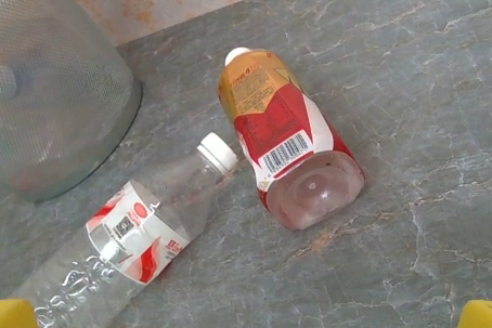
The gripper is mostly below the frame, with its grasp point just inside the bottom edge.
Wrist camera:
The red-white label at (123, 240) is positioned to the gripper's left.
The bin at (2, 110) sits three hundred ninety-one millimetres from the gripper's fingertips.
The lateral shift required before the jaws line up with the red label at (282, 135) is twenty-two millimetres to the right.
